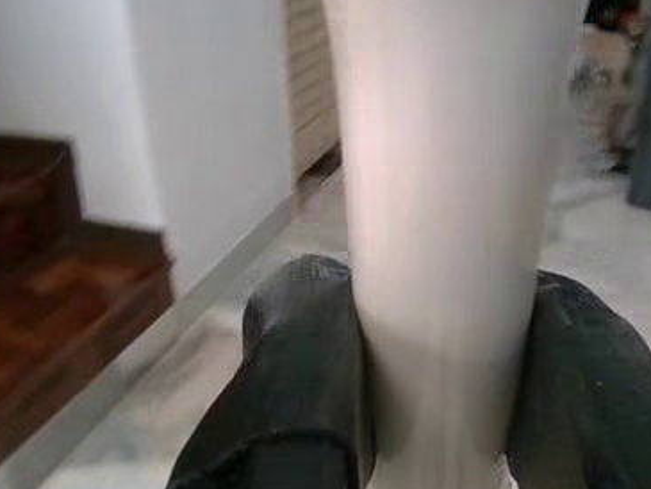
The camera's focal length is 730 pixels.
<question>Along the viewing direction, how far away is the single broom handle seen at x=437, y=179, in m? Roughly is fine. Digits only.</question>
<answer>0.07</answer>
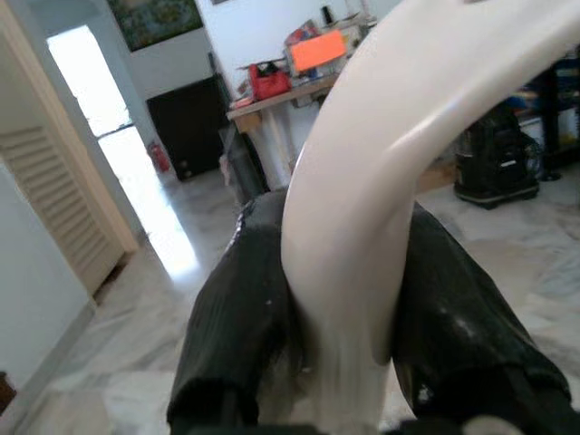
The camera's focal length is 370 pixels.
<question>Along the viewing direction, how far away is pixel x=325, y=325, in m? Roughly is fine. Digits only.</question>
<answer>0.06</answer>
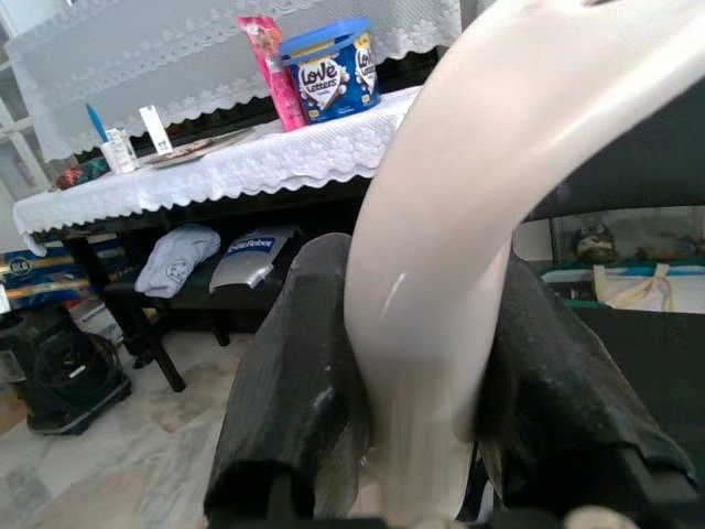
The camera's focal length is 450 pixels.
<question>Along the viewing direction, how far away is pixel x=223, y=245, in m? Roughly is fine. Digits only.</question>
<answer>1.26</answer>
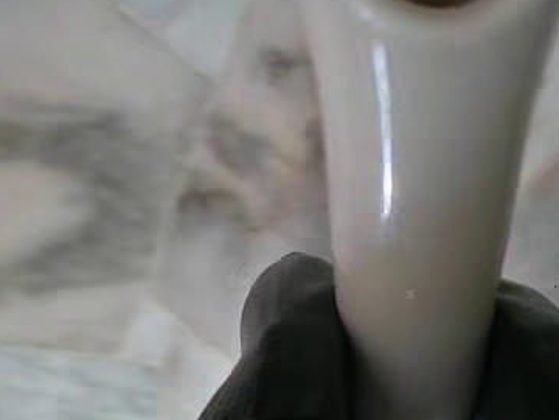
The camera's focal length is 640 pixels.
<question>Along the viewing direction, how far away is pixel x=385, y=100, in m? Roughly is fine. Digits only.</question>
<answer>0.06</answer>
